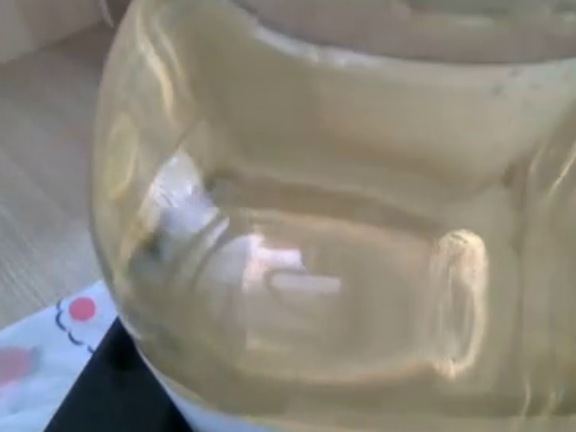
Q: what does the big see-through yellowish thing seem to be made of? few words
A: clear glass or plastic
Q: What distance separates the spot at 13,405 from the camera? Use a full sentence.
A: The photo places the spot at 13,405 at a depth of 216 millimeters.
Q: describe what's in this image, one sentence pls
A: A close-up of a shiny, transparent yellowish container-like object fills most of the view, with a light wood-look surface, a pink-dotted white material and a dark shape at the left.
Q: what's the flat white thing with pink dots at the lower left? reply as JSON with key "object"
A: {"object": "white cloth or sheet with pink dots"}
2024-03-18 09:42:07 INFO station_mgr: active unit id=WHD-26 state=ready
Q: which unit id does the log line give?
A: WHD-26
